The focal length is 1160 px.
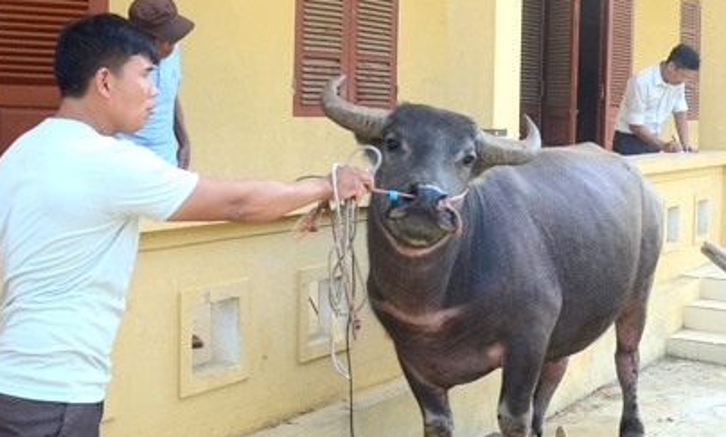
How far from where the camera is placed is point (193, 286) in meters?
4.09

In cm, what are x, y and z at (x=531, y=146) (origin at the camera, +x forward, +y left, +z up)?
(423, -62, 26)

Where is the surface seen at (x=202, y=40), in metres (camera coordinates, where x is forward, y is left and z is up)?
(6.92, 0.94, 1.05)

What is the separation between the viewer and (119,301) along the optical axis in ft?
9.72

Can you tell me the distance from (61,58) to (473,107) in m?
2.88

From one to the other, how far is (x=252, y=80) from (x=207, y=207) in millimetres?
4445

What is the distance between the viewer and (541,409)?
540cm

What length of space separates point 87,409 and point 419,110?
1587 mm

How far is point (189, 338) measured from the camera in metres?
4.06

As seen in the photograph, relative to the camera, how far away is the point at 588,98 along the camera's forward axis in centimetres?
1174

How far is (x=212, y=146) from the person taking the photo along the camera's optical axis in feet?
23.1

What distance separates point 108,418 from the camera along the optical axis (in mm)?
3795

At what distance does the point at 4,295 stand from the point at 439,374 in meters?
1.92

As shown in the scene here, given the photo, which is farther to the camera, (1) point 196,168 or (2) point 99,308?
(1) point 196,168

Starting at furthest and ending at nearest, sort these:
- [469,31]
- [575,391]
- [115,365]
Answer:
[575,391] → [469,31] → [115,365]

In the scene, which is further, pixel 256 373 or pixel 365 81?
pixel 365 81

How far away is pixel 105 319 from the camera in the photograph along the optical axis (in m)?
2.91

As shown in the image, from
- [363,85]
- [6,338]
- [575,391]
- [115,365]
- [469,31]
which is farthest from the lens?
[363,85]

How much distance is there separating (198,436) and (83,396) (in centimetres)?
136

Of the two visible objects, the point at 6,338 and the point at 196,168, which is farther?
the point at 196,168

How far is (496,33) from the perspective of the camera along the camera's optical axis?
213 inches

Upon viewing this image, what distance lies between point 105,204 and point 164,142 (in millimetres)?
2362

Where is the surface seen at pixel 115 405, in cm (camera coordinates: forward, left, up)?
(383, 79, -60)
